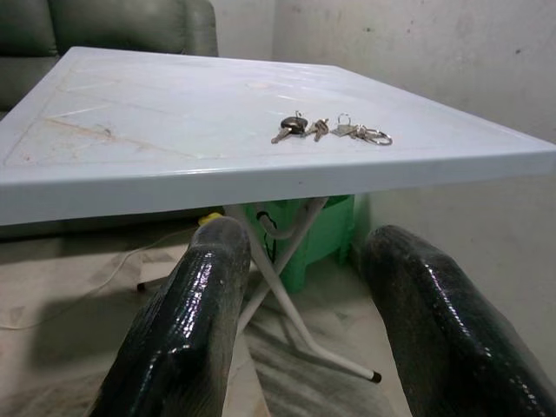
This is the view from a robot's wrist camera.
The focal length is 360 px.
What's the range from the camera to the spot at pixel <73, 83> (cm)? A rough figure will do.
about 58cm
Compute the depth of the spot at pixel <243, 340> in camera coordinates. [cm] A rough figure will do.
about 100cm
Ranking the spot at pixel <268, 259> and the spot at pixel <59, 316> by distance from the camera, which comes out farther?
the spot at pixel <59, 316>
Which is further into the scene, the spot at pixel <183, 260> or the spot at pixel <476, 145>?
the spot at pixel <476, 145>
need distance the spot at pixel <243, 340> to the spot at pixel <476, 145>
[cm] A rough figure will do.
about 79cm
